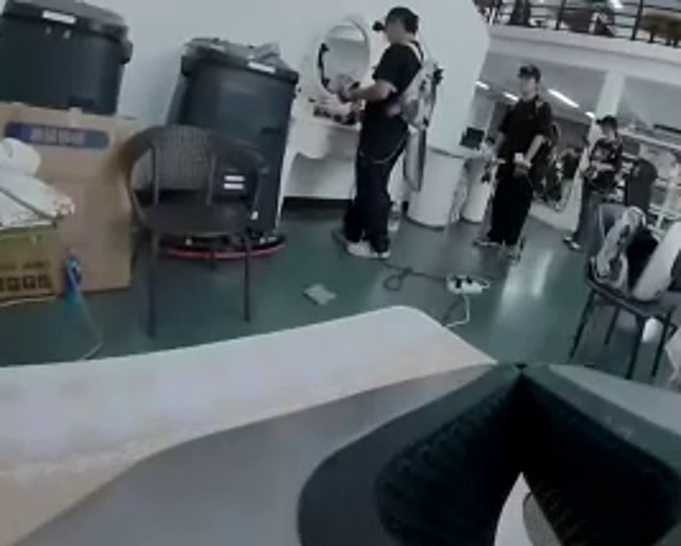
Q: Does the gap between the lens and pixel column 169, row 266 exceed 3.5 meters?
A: No.
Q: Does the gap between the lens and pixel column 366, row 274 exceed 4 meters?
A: No.
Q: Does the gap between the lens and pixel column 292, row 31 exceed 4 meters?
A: No.
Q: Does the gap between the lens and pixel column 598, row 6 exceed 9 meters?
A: No.
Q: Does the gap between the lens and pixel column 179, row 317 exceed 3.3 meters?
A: No.
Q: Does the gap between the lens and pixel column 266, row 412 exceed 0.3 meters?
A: Yes.
